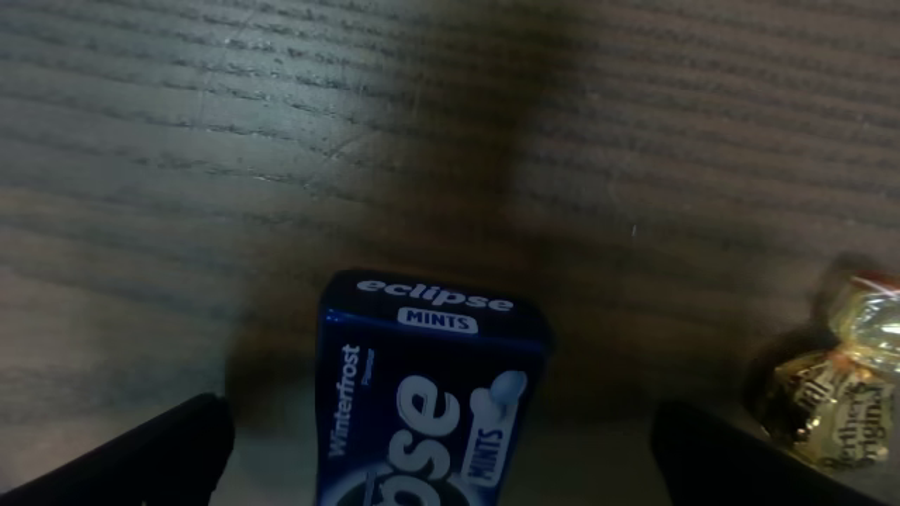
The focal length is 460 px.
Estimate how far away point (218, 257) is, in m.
0.091
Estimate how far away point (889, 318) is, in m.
0.087
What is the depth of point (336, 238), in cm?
9.1
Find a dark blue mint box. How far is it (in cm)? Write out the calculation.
Pixel: (421, 408)
Opposite edges: (317, 387), (533, 387)
Size in the image = 533 - 317 = 216 px
Physical size ≈ 3.6 cm
Depth = focal length · physical size / size in the image = 460 · 3.6 / 216 = 7.7 cm
